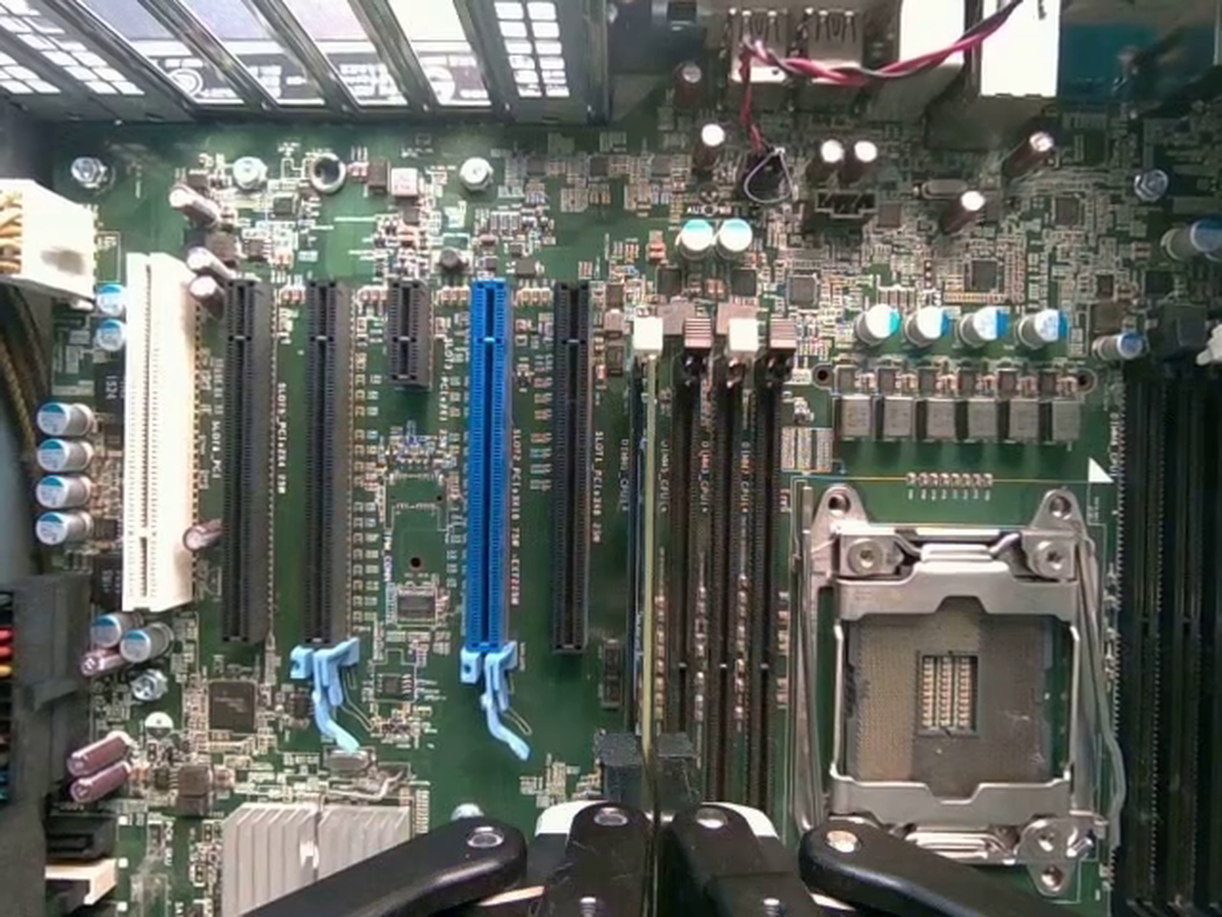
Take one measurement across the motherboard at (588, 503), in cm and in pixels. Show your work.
Actual size ≈ 26.9 cm
Endpoints: (60, 505), (1119, 502)
Size in pixels = √((1119 - 60)² + (505 - 502)²) = 1059 px
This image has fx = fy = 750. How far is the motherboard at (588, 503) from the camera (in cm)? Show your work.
Depth = focal length · actual size / size in pixels = 750 · 26.9 / 1059 = 19.1 cm
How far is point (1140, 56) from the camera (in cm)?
18.5
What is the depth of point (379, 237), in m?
0.192
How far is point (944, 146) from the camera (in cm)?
18.9
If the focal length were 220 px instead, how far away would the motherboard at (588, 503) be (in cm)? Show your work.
Depth = focal length · actual size / size in pixels = 220 · 26.9 / 1059 = 5.6 cm
